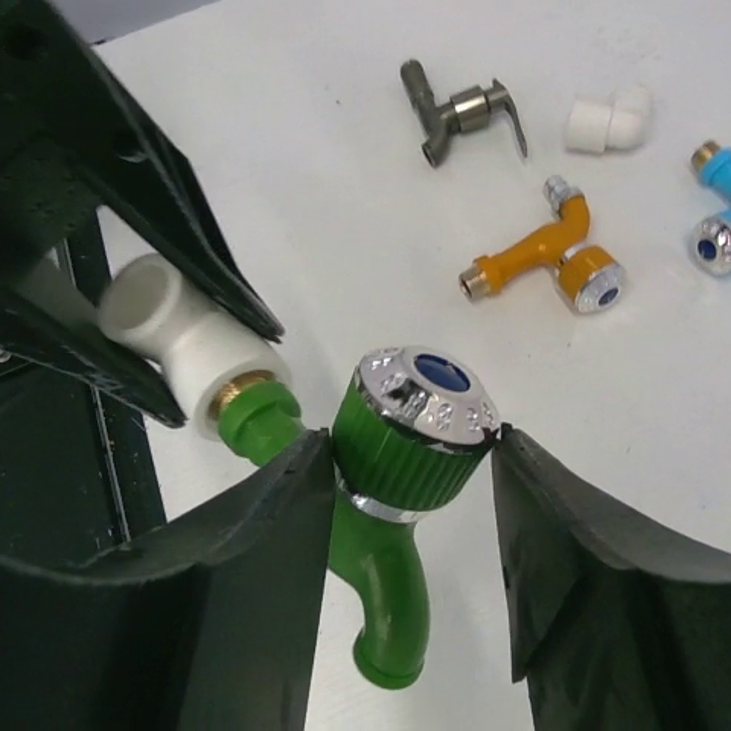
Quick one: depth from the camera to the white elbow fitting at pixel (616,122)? 423mm
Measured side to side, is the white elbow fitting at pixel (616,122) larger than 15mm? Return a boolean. true
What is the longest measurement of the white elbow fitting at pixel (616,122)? 60mm
